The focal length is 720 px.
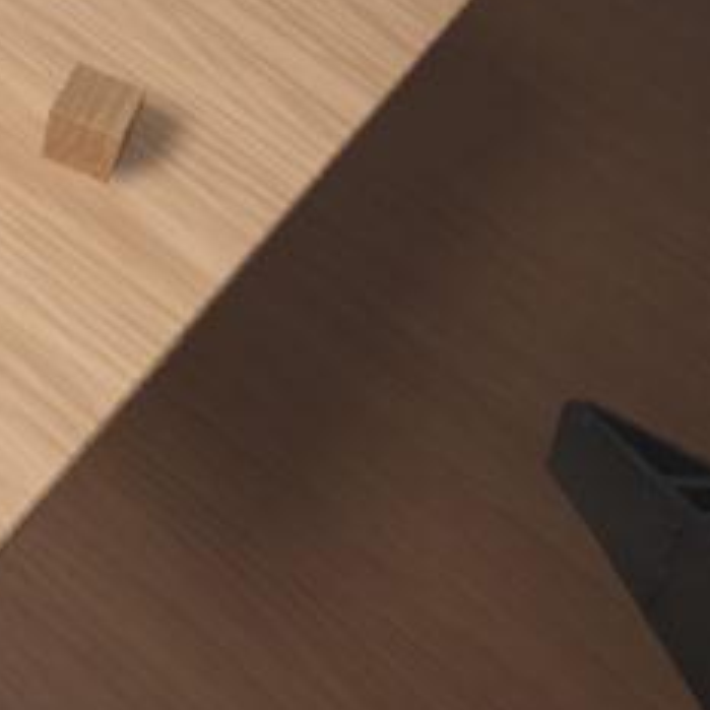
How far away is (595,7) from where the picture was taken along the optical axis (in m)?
2.267

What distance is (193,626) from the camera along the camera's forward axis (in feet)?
3.323

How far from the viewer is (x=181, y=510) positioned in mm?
1062

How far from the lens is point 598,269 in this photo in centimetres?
171.6

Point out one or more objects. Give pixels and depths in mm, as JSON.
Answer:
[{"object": "block", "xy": [92, 123], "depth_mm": 275}]

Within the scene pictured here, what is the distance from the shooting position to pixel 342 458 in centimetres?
122.6

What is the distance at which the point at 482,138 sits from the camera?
1.750 meters

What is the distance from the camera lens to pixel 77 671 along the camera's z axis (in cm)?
92.0
